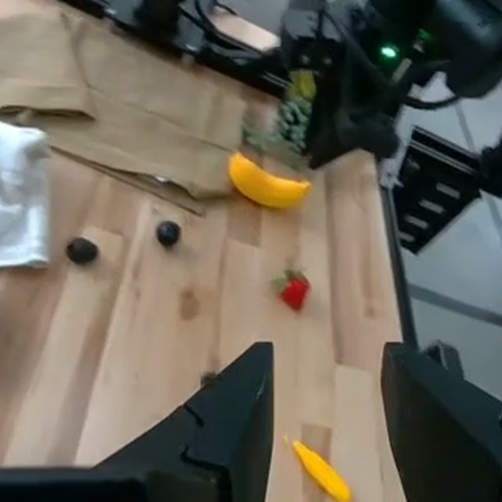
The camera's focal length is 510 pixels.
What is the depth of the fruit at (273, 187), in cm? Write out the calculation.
True size: about 9.4 cm
Edges: (229, 169), (302, 200)
Size in the image = sqrt((302 - 229)^2 + (200 - 169)^2) = 79 px
Depth = focal length * true size / size in the image = 510 * 9.4 / 79 = 60.7 cm
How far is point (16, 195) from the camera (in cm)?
43.9
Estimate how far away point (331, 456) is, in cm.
46.2
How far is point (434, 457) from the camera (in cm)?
7.9
